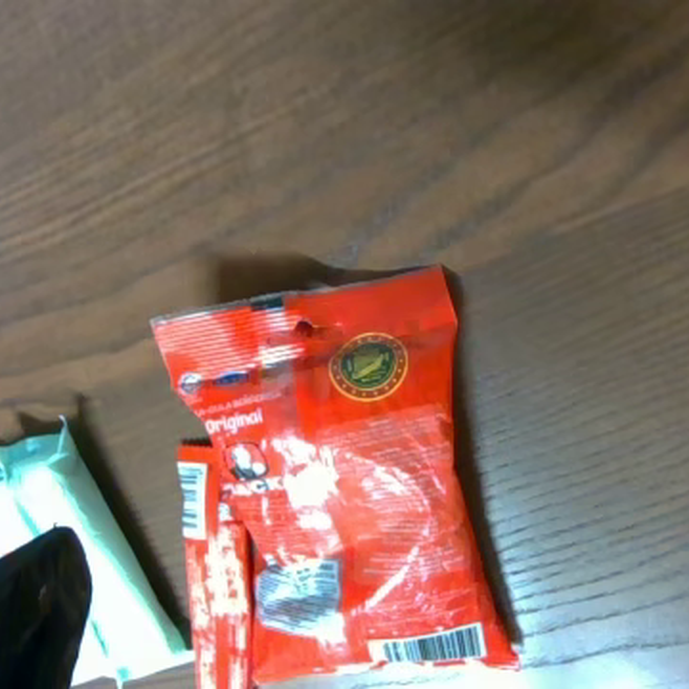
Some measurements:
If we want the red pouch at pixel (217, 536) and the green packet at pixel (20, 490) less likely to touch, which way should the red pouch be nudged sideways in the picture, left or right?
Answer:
right
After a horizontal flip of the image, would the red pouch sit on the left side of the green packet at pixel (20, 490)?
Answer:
yes
